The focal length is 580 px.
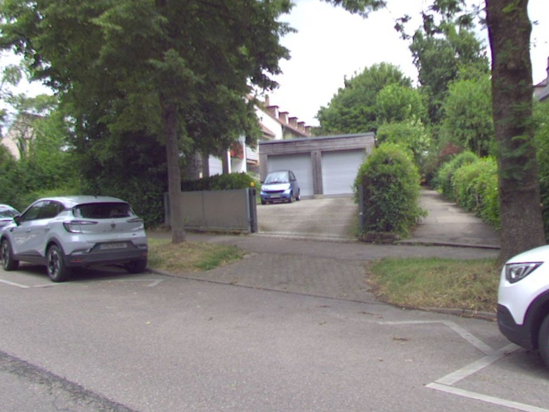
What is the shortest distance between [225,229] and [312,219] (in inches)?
141

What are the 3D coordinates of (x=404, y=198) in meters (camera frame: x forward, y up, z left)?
(14.03, 0.17, -3.17)

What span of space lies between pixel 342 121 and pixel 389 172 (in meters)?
23.7

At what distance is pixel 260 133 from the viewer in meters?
21.0

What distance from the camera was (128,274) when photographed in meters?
12.0

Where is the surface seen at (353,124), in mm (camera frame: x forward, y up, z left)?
(37405, 5126, -5148)

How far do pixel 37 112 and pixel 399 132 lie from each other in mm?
21364

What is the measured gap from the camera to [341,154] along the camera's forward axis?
98.0ft

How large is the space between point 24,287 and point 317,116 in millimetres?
34224

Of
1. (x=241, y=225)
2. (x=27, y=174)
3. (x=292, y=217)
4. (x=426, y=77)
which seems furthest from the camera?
(x=426, y=77)

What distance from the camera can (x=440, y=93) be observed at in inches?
2189

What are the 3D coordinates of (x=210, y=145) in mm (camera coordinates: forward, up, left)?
(24518, 2480, 2671)

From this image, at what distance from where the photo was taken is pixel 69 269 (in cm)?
1067

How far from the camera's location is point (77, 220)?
11.0 m

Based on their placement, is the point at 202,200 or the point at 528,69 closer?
the point at 528,69

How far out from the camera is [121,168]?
20.0 m

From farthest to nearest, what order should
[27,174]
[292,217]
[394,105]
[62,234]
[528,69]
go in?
[394,105], [27,174], [292,217], [62,234], [528,69]

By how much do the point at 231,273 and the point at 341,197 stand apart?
18970 millimetres

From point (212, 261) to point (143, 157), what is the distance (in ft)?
28.4

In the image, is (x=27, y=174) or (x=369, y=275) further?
(x=27, y=174)

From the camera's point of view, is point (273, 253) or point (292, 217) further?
point (292, 217)

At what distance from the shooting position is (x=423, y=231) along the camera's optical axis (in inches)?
608

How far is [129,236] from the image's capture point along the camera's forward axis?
11.3 metres
